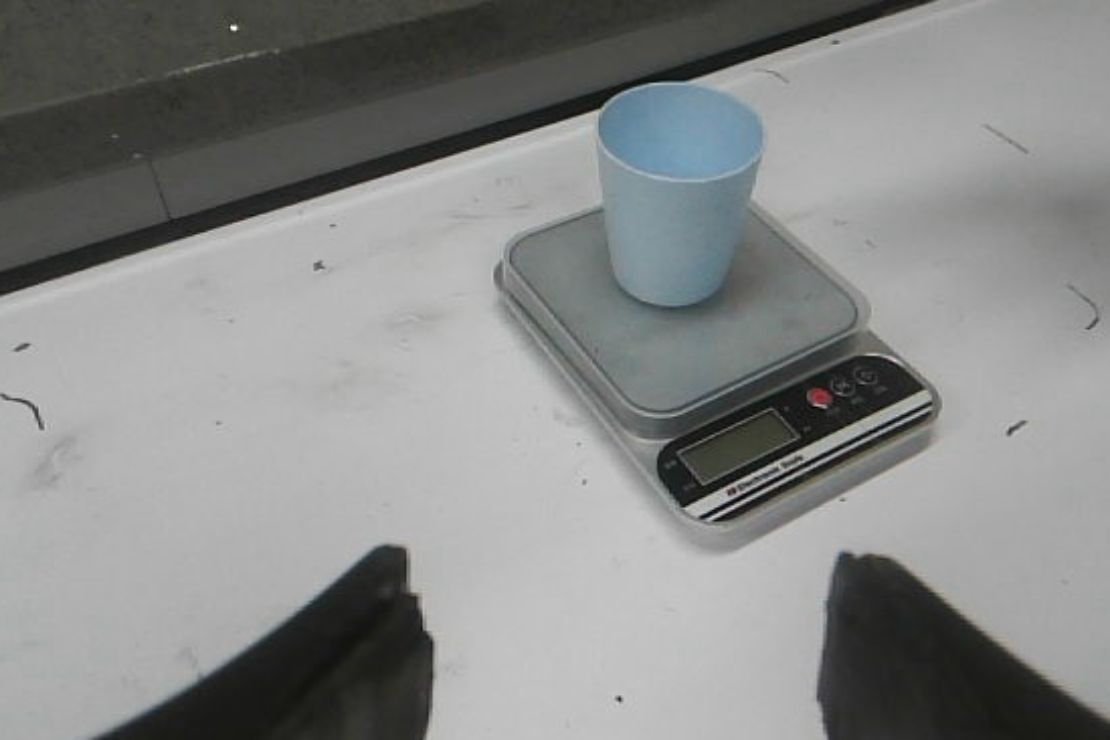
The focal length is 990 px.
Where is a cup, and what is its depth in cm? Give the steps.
Pixel: (680, 144)
Edges: (680, 83), (680, 306)
Apparent span = 306 − 83 = 223 px
Actual span ≈ 10.1 cm
Distance from the camera = focal length × actual span ÷ apparent span = 990 × 10.1 ÷ 223 = 44.8 cm
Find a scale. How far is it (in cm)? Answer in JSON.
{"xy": [755, 401], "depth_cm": 45.8}
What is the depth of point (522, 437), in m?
0.465
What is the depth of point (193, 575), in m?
0.408
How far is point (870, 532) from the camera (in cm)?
43.9
